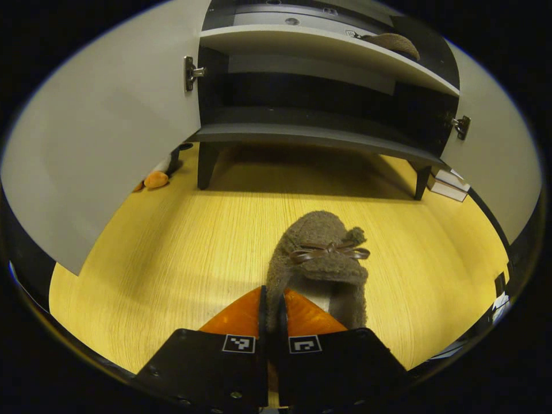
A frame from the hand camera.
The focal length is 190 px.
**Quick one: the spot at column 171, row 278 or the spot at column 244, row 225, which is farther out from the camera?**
spot at column 244, row 225

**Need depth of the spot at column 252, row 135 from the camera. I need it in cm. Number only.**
23.5

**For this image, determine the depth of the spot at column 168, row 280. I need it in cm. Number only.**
19.0

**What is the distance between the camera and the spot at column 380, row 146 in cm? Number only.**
23.2

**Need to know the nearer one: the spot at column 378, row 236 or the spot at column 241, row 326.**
spot at column 241, row 326

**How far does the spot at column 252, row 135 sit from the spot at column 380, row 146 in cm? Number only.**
19.0

